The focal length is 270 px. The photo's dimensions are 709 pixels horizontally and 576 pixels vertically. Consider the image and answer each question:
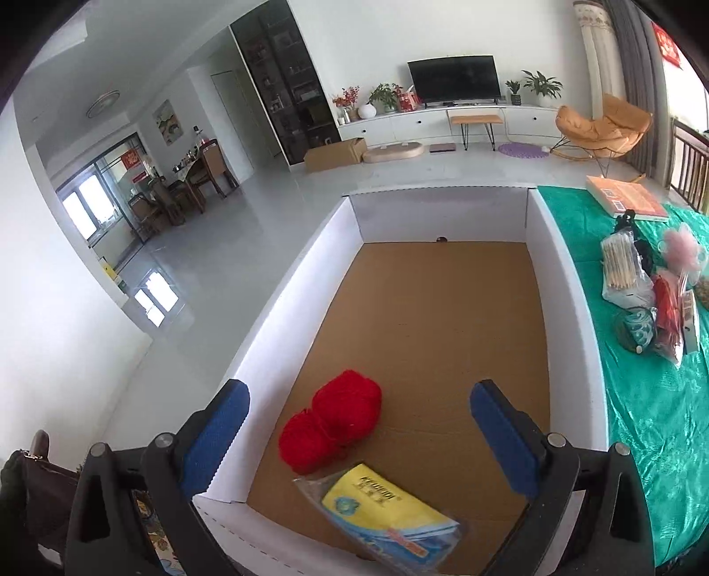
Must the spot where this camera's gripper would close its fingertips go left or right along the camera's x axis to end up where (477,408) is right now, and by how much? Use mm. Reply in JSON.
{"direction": "right", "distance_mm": 50}

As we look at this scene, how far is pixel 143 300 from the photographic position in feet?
6.794

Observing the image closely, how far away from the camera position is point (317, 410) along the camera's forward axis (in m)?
0.231

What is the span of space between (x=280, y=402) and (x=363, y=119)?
300.8cm

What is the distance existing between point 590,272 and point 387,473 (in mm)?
374

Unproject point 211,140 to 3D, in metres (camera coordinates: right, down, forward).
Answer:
(-2.119, -2.354, 2.989)

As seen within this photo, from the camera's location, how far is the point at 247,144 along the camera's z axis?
3.409 metres

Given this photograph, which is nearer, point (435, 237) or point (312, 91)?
point (435, 237)

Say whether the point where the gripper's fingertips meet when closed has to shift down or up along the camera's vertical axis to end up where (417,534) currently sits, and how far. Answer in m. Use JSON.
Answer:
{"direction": "down", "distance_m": 0.122}

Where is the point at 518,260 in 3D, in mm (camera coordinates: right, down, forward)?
(230, -64, 343)

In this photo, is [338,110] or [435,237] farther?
[338,110]

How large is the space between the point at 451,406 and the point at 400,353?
85 mm

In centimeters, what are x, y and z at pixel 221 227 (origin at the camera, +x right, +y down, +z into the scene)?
(-142.6, -79.5, 251.1)

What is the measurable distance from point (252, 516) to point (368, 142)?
3097 millimetres

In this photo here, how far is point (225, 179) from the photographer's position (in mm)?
3360

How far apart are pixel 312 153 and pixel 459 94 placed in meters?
1.666

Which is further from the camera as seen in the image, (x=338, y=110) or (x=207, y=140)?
(x=207, y=140)

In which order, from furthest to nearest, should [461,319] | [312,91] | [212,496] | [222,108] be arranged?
[222,108] > [312,91] > [461,319] > [212,496]

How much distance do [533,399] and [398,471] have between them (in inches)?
5.72

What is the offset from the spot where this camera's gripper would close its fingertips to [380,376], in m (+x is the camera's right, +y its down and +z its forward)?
(0.024, 0.042, 0.155)

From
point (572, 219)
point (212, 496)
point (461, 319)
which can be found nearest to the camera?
point (212, 496)

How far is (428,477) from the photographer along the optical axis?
0.651 ft

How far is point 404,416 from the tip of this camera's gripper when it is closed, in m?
0.145

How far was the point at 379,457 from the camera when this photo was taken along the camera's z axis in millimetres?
224

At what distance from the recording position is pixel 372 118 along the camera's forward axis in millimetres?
2377

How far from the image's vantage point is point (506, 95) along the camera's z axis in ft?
5.949

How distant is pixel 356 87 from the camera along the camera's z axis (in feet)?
7.385
